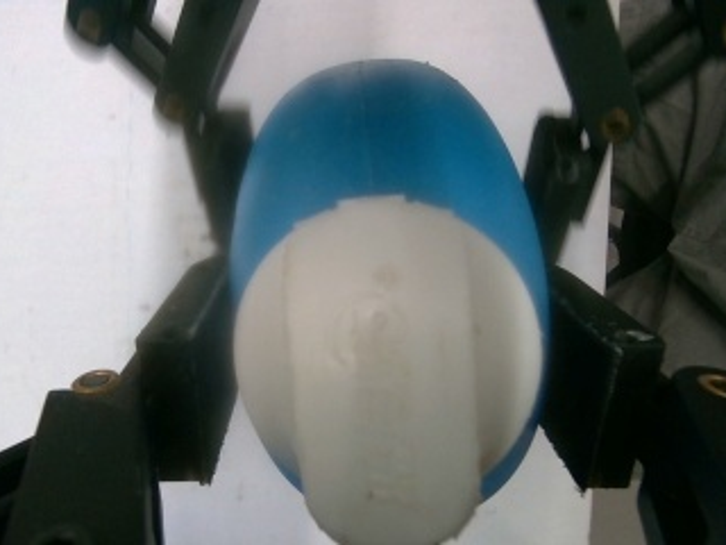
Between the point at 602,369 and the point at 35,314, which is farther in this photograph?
the point at 35,314

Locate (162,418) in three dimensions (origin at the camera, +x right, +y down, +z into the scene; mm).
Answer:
(-31, 22, 73)

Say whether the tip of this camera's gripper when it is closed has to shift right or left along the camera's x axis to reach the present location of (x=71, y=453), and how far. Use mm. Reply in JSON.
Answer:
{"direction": "left", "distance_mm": 35}

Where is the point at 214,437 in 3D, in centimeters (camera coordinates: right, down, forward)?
(-2.5, 2.8, 8.1)

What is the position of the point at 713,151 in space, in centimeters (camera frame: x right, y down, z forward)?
(28.7, -10.0, 42.6)

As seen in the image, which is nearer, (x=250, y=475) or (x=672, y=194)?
(x=250, y=475)

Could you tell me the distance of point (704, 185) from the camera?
1.427 feet

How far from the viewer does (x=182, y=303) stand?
79 mm

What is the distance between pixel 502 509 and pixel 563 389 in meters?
0.264

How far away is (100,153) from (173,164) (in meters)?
0.049

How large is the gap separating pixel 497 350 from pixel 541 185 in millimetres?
66

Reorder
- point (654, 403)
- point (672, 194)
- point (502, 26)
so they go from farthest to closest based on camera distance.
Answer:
point (672, 194) → point (502, 26) → point (654, 403)

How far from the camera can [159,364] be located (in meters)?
0.070

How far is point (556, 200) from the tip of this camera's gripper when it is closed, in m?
0.050

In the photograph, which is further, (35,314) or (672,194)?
(672,194)

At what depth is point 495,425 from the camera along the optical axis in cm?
6.8

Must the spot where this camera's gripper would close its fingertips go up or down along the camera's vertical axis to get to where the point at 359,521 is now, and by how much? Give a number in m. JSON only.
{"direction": "down", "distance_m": 0.022}

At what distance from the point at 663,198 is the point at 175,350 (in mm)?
507

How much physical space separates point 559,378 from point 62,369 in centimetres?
32.5

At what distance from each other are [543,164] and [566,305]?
0.152 ft

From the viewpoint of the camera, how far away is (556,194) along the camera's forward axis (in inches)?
4.54

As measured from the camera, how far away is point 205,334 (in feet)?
0.246

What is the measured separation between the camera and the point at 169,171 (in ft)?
1.003

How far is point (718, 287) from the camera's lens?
0.402 metres

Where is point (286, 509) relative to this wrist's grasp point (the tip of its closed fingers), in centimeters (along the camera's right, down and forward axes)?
(-5.0, 14.4, 19.7)

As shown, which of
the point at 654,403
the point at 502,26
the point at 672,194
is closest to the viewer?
the point at 654,403

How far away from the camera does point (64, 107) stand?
1.000 feet
